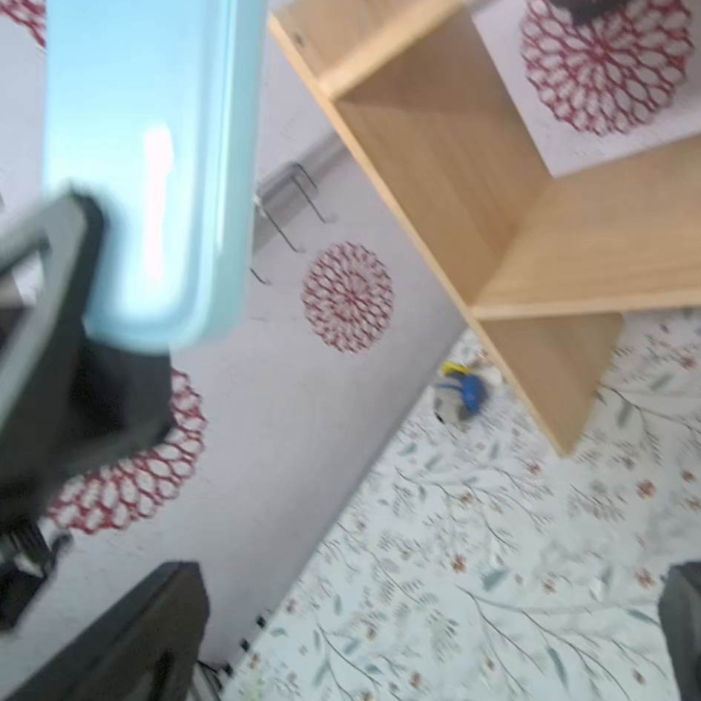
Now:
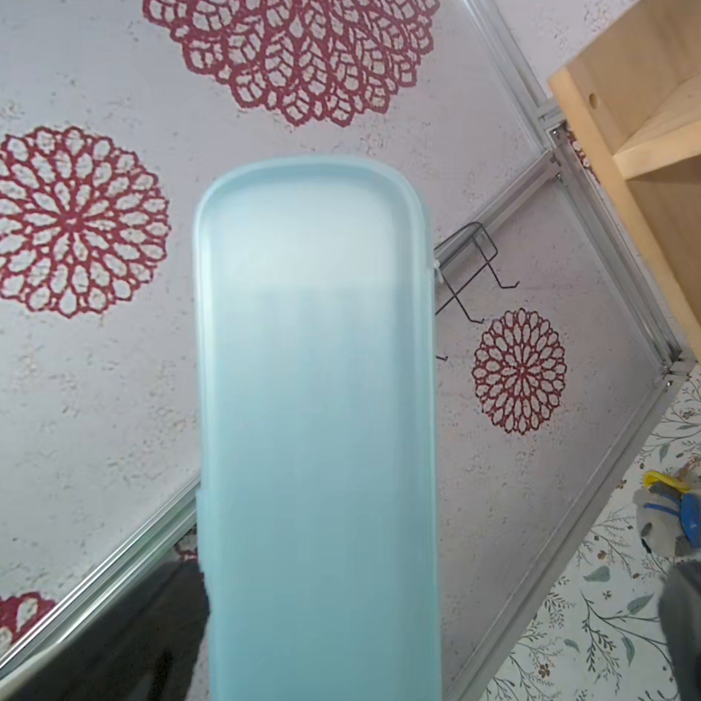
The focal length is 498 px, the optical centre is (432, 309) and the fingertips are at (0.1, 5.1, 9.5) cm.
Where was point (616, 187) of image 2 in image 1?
[328, 108]
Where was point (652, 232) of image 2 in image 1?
[359, 144]
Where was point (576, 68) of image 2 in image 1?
[283, 15]
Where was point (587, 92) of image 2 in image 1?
[293, 33]
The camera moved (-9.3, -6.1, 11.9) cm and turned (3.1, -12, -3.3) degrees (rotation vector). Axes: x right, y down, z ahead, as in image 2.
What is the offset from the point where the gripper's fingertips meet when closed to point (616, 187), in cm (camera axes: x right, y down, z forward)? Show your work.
In image 1: (328, 108)
Lens distortion: small
With the camera's turn undone = (328, 108) rotated by (-3.1, 12, 3.3) degrees = (445, 140)
Disparity in x = 445 - 616 = -171 px
Pixels from centre = 445 - 432 = 13 px
Depth = (focal length * move right - pixels from centre * move ahead) / disparity = (498 * (-9.3) - 13 * 11.9) / (-171) = (-4631.4 - 154.7) / (-171) = -4786.1 / (-171) = 28.0 cm
Right of the camera ~ 10.4 cm
Down from the camera ~ -6.4 cm
Offset = (right, down, depth) - fingertips = (10.4, -6.4, 28.0) - (0.1, 5.1, 9.5) = (10.3, -11.5, 18.5) cm
If I closed now, would that point be between the fingertips? no
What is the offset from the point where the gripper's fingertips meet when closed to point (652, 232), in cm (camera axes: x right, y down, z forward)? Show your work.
In image 1: (359, 144)
Lens distortion: small
With the camera's turn undone = (359, 144) rotated by (-3.1, 12, 3.3) degrees = (473, 174)
Disparity in x = 473 - 652 = -179 px
Pixels from centre = 473 - 432 = 41 px
Depth = (focal length * move right - pixels from centre * move ahead) / disparity = (498 * (-9.3) - 41 * 11.9) / (-179) = (-4631.4 - 487.9) / (-179) = -5119.3 / (-179) = 28.6 cm
Right of the camera ~ 12.6 cm
Down from the camera ~ -4.1 cm
Offset = (right, down, depth) - fingertips = (12.6, -4.1, 28.6) - (0.1, 5.1, 9.5) = (12.5, -9.2, 19.1) cm
If I closed now, would that point be between the fingertips? no
